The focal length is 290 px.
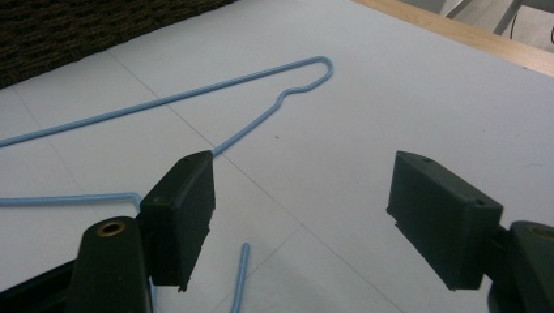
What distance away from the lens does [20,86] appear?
270 mm

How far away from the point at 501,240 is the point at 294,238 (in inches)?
4.80

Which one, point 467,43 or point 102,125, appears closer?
point 102,125

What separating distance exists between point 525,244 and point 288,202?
0.14 m

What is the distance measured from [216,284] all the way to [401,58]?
286 mm

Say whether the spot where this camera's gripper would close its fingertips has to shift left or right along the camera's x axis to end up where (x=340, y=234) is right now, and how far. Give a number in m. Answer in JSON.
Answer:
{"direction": "right", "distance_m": 0.032}

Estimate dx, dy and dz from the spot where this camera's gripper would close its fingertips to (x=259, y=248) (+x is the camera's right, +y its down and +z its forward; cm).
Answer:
(-1.9, 5.0, 6.2)

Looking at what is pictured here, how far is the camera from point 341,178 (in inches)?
8.19

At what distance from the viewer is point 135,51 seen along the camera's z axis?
1.017 feet

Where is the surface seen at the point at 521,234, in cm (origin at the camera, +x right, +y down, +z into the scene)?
(5.7, 1.8, 6.5)

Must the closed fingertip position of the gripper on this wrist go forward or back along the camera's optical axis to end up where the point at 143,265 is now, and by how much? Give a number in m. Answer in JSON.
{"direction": "back", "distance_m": 0.057}

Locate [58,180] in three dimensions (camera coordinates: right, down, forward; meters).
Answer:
(-0.159, 0.018, 0.205)

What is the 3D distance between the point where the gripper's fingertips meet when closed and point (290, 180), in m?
0.10

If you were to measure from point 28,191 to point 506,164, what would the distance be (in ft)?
1.16

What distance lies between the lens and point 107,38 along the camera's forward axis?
306 mm

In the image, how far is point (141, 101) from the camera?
259 millimetres

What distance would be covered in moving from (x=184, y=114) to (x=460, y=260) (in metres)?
0.23

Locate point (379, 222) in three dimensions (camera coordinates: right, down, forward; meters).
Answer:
(0.068, 0.044, 0.186)

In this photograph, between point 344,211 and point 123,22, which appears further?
point 123,22

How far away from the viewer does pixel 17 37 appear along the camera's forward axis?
0.26 metres

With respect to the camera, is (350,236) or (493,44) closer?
(350,236)

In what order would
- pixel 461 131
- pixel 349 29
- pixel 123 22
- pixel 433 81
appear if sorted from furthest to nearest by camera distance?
1. pixel 349 29
2. pixel 123 22
3. pixel 433 81
4. pixel 461 131

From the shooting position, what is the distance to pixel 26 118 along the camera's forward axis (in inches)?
9.62

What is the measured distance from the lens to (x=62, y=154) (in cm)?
22.0

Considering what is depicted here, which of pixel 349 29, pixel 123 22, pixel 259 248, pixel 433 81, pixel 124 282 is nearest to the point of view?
pixel 124 282

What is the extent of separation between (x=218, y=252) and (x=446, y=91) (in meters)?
0.25

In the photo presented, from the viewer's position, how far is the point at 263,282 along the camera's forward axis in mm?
162
